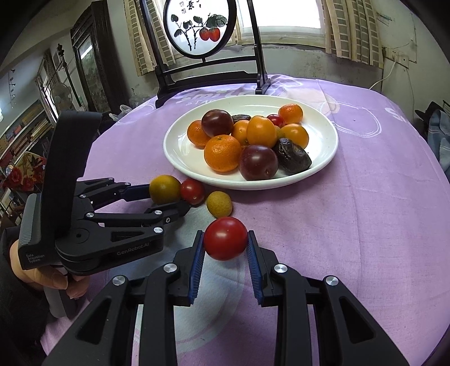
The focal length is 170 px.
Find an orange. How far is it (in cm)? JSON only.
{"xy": [222, 150], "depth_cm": 18.5}
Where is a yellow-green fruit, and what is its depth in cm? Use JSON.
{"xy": [219, 203], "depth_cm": 16.2}
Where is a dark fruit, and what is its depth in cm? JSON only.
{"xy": [258, 164], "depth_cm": 15.1}
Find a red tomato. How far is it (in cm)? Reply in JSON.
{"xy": [225, 239], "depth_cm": 10.1}
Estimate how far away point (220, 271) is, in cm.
13.8
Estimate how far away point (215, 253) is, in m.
0.101
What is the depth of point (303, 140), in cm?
19.5
